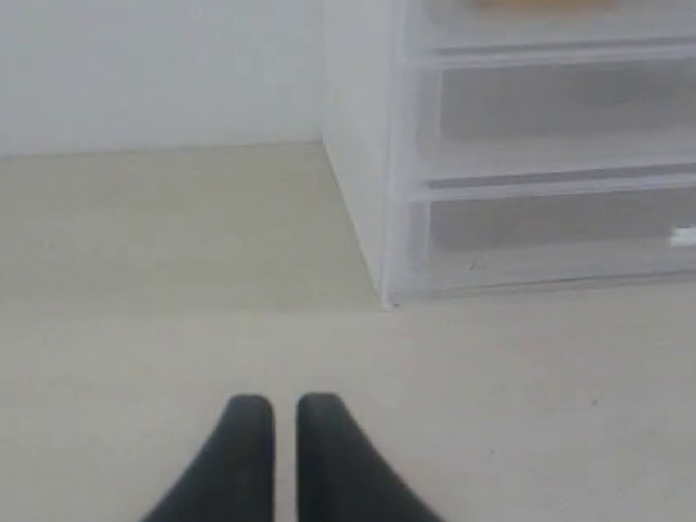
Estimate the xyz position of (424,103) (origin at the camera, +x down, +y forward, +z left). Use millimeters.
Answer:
(-81, 435, -39)

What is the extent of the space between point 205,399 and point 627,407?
20.6 centimetres

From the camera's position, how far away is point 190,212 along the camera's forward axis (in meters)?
0.579

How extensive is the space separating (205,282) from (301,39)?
234mm

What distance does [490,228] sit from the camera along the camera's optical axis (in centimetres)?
48.0

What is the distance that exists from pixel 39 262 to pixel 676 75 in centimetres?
38.4

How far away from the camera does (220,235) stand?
1.811 feet

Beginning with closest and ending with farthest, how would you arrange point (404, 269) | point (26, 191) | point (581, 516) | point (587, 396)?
point (581, 516), point (587, 396), point (404, 269), point (26, 191)

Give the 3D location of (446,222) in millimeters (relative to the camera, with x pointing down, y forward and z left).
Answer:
(-22, 472, -55)

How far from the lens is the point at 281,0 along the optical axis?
619 mm

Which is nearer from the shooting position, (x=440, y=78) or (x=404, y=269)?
(x=440, y=78)

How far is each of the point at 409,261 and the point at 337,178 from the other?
0.164 metres

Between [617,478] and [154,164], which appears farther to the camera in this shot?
[154,164]

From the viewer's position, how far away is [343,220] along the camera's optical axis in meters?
0.573

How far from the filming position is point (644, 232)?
0.496m

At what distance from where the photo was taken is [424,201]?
459 mm

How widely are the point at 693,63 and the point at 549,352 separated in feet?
0.540

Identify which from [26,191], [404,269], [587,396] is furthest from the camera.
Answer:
[26,191]

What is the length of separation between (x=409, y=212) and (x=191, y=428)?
0.547ft

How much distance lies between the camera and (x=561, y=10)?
1.382 feet

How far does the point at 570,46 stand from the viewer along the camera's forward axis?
429mm

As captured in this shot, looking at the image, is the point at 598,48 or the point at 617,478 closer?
the point at 617,478

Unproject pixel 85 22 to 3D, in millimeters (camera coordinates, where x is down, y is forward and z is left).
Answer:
(-176, 606, 194)
